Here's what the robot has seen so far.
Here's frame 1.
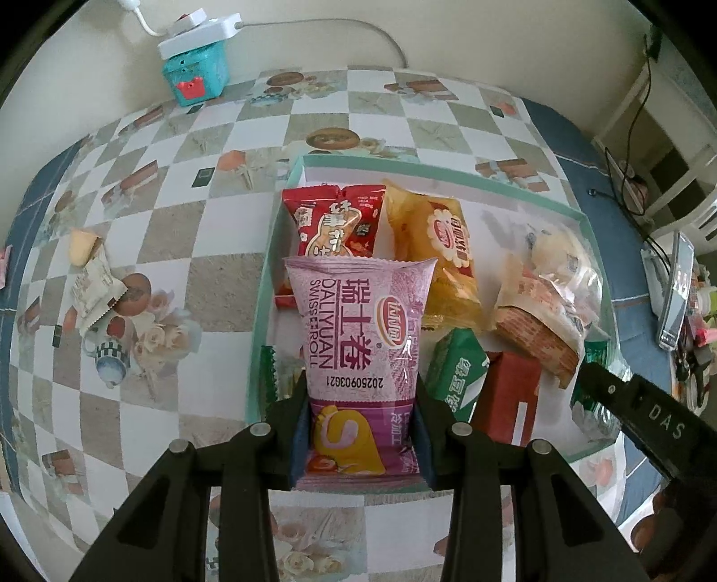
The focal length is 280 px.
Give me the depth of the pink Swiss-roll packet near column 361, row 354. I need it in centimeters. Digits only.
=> 9.1
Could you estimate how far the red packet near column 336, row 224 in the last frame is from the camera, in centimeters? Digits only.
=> 15.6
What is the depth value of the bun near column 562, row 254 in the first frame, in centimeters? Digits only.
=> 15.7
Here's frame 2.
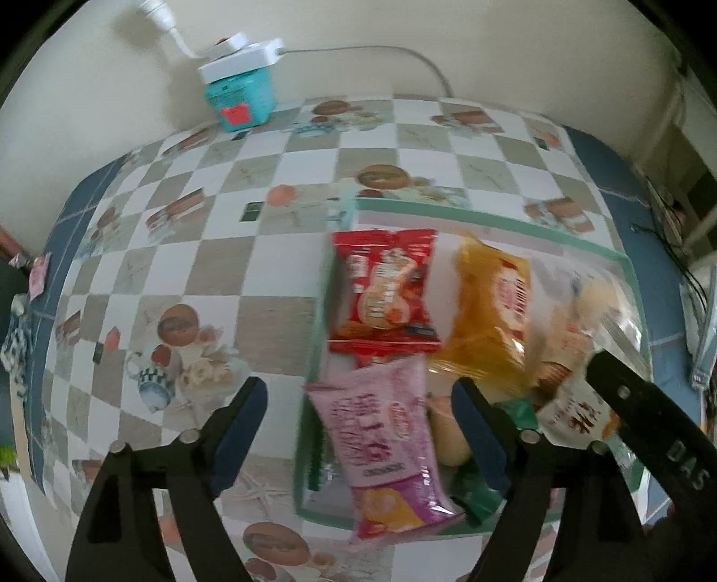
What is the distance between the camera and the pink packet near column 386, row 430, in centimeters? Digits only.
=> 11.6
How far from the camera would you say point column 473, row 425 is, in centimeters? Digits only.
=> 8.4
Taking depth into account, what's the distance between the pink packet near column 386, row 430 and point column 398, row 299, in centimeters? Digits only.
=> 8.3
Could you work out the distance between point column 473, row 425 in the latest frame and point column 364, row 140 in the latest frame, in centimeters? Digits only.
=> 30.4
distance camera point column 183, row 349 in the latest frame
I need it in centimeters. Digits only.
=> 19.9
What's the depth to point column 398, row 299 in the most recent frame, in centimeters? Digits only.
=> 17.1
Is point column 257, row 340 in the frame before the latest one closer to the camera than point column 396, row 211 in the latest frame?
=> Yep.
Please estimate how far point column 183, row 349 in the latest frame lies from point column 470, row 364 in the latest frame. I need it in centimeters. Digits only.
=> 22.3
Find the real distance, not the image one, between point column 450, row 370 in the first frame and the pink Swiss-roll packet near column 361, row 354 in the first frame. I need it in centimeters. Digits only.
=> 6.7
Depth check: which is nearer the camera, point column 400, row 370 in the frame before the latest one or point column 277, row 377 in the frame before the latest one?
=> point column 400, row 370 in the frame before the latest one
